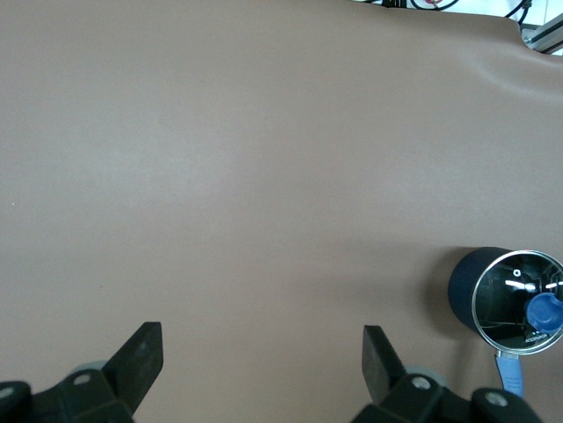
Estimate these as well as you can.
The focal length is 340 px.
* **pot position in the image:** (x=510, y=299)
